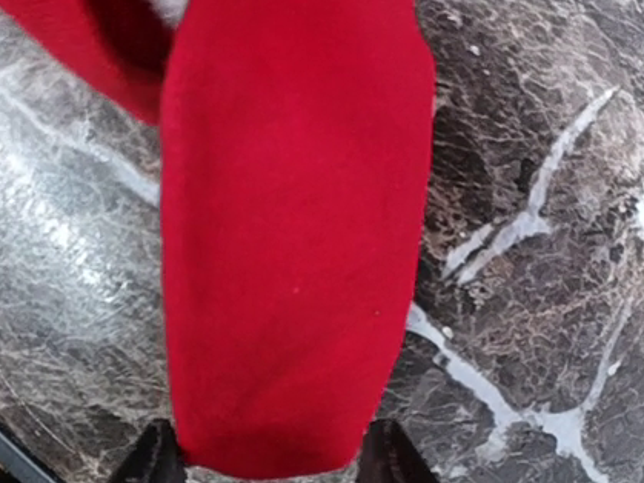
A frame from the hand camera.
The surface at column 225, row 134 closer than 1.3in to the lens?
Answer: no
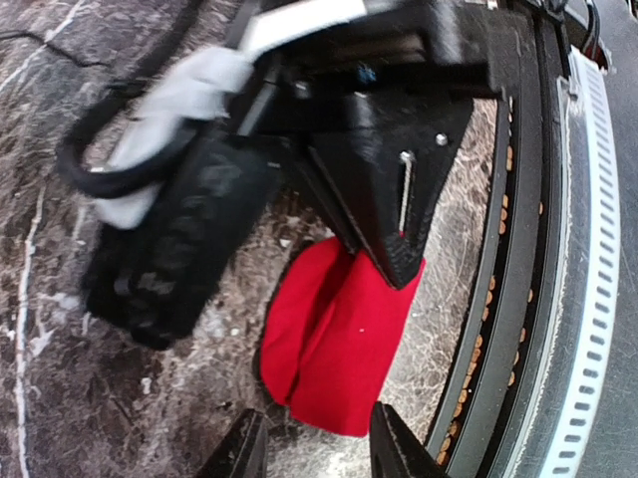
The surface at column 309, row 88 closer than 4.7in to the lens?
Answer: yes
